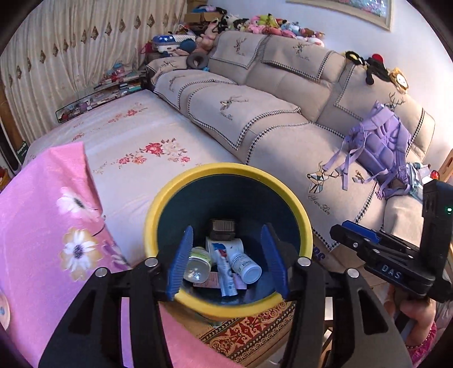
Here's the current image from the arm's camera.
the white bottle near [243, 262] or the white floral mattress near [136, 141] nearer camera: the white bottle
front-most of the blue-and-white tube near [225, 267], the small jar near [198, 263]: the small jar
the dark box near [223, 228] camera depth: 369 mm
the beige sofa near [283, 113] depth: 940 mm
